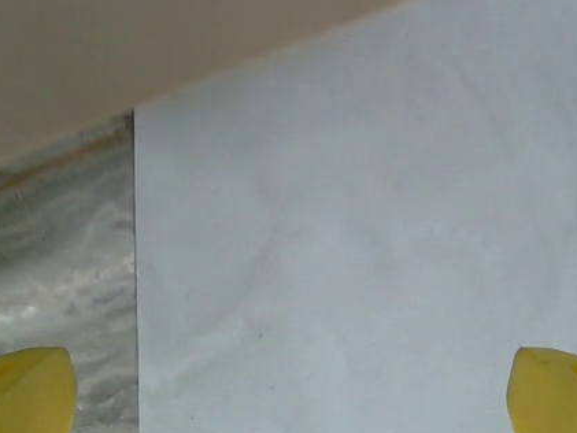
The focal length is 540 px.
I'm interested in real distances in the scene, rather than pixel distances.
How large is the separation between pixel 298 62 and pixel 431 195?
57mm

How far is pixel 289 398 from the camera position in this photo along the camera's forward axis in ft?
0.524

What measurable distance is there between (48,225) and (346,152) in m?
0.070

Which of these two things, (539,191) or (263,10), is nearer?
(263,10)

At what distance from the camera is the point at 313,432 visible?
0.170 meters

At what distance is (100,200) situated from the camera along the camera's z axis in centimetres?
11.3

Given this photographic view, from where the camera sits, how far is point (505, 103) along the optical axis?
148 millimetres

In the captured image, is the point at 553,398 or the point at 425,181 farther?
the point at 425,181

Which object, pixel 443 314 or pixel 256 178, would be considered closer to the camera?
pixel 256 178

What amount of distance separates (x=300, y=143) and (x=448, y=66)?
1.74 inches

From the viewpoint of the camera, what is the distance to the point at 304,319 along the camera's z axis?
0.491 feet

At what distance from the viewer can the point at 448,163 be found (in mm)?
148

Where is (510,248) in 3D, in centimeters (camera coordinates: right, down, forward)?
(7.1, 1.0, 17.4)

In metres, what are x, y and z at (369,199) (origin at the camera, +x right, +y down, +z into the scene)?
(0.021, -0.005, 0.142)

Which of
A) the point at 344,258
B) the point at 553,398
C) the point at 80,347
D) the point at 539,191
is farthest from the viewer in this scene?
the point at 539,191

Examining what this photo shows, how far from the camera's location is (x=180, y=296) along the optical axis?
0.130 metres

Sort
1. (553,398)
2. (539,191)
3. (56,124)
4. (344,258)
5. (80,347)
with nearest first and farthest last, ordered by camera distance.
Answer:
(553,398)
(56,124)
(80,347)
(344,258)
(539,191)

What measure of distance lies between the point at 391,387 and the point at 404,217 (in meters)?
0.061

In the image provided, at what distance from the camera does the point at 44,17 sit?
0.092m

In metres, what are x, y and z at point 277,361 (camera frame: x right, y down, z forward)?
(-0.003, 0.040, 0.152)

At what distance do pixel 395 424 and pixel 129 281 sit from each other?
11.0 centimetres

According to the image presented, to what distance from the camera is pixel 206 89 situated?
0.368 ft
